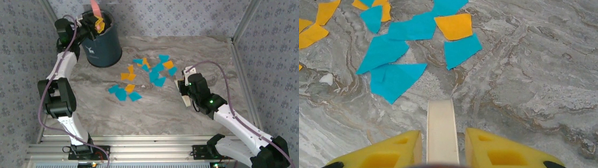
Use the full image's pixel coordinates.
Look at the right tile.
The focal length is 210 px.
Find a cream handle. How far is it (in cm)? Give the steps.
Position in the image: (441, 116)
Endpoints: (426, 131), (456, 131)
Size in the image = 456 - 426 = 30 px
Physical size ≈ 1.3 cm
Depth = focal length · physical size / size in the image = 210 · 1.3 / 30 = 9.1 cm
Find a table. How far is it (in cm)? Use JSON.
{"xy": [536, 70], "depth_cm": 32.0}
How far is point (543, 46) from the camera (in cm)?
34.4
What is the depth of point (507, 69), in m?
0.322
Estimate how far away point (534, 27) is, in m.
0.367
